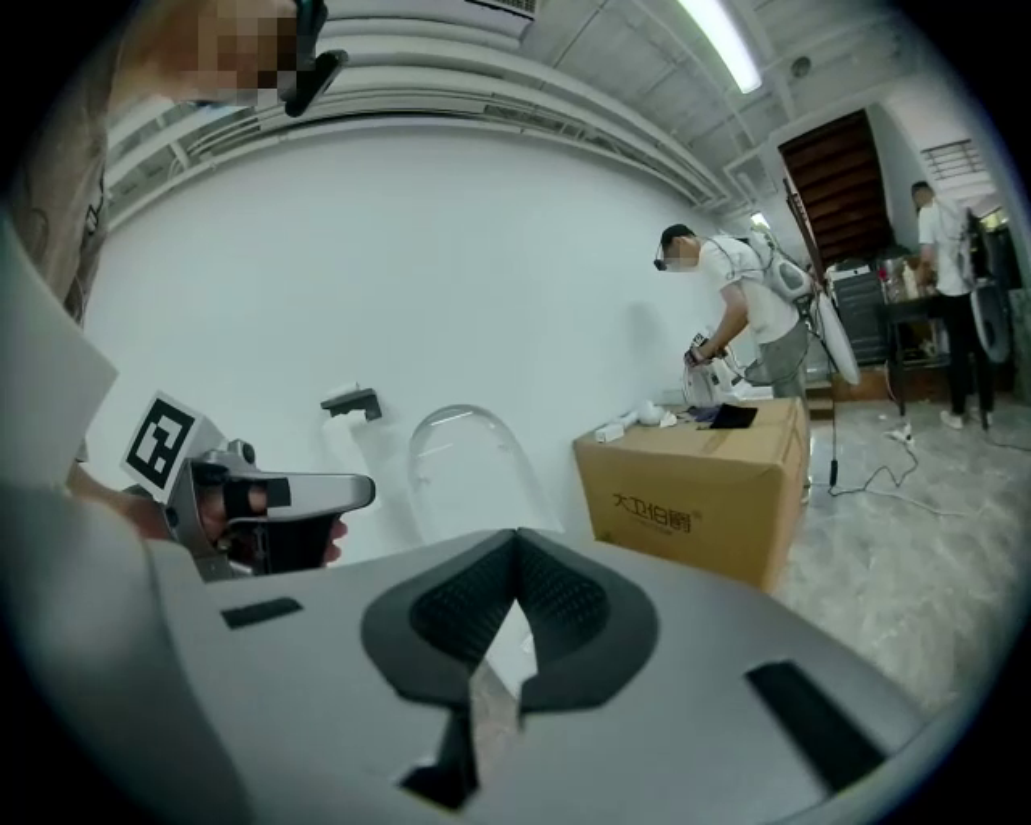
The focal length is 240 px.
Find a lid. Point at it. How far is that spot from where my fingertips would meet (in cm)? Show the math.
Where the fingertips would meet: pixel (497, 524), depth ~ 10.7 cm
Lid: pixel (467, 468), depth ~ 69.2 cm
Ahead = object depth - fingertip depth = 69.2 - 10.7 = 58.5 cm
Right of the fingertips ~ -12.2 cm
Down from the fingertips ~ 11.7 cm
Total distance = sqrt(ahead**2 + right**2 + down**2) = sqrt(58.5**2 + (-12.2)**2 + 11.7**2) = 60.9 cm
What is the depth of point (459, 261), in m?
0.921
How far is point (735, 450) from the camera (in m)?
0.510
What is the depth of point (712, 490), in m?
0.528
